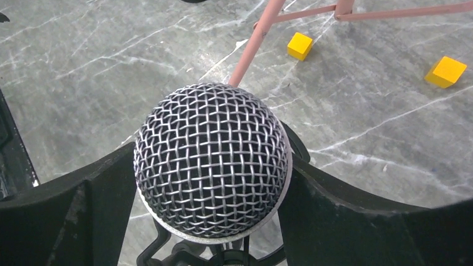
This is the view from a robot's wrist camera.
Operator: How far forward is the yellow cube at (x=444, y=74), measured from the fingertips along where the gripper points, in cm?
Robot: roughly 15.9 cm
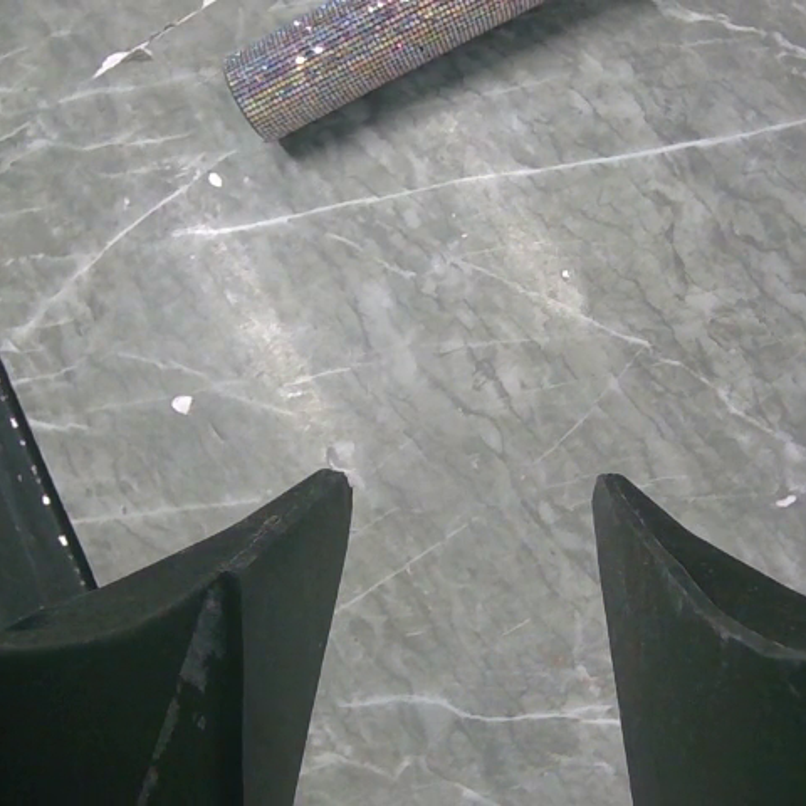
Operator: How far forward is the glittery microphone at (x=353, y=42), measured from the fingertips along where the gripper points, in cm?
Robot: roughly 22.6 cm
